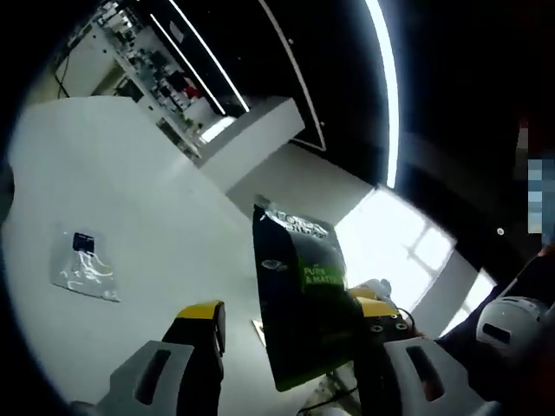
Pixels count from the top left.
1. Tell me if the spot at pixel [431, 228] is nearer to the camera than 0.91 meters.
No.
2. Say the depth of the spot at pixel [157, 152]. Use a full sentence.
The spot at pixel [157, 152] is at a depth of 0.43 meters.
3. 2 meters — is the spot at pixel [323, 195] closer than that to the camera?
No.
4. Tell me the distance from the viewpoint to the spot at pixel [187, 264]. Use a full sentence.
The range from the camera to the spot at pixel [187, 264] is 0.21 meters.
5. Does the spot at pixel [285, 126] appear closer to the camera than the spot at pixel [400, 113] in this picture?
No.
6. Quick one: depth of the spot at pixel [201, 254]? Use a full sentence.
In this image, the depth of the spot at pixel [201, 254] is roughly 0.27 meters.
